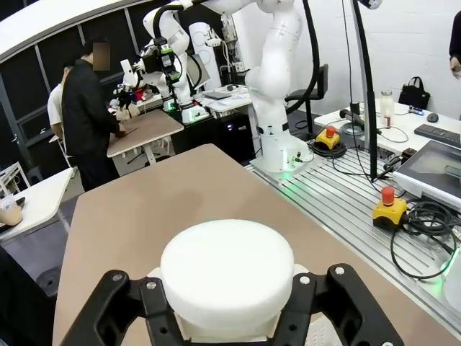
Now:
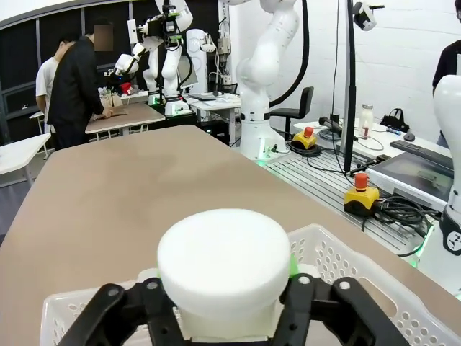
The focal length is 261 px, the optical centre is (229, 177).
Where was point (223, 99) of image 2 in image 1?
[238, 95]
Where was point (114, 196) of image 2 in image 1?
[148, 257]
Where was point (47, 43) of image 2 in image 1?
[50, 66]
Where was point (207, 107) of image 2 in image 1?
[224, 108]
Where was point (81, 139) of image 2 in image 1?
[104, 163]
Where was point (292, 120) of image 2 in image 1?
[311, 103]
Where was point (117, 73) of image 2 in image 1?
[126, 90]
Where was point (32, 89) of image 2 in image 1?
[45, 114]
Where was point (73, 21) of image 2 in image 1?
[73, 38]
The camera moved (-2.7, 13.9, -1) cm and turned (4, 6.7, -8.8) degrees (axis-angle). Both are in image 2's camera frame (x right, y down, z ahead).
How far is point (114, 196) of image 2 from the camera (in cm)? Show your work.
In image 1: (148, 257)
Lens distortion: too large to triangulate
Depth by eye ≈ 51.1 cm
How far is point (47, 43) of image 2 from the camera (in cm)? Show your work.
In image 1: (50, 66)
Lens distortion: too large to triangulate
Depth by eye ≈ 351.8 cm
